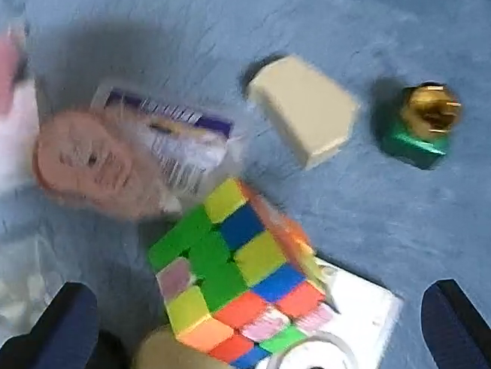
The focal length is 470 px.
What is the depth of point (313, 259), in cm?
20.7
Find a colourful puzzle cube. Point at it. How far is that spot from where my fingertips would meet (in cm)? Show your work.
Where the fingertips would meet: at (265, 290), depth ~ 12.9 cm
Colourful puzzle cube: at (239, 272), depth ~ 16.9 cm
Ahead = object depth - fingertip depth = 16.9 - 12.9 = 4.0 cm
Right of the fingertips ~ -0.9 cm
Down from the fingertips ~ 0.4 cm
Distance = sqrt(ahead**2 + right**2 + down**2) = sqrt(4.0**2 + (-0.9)**2 + 0.4**2) = 4.1 cm
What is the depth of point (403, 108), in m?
0.245
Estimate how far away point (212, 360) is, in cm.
20.6
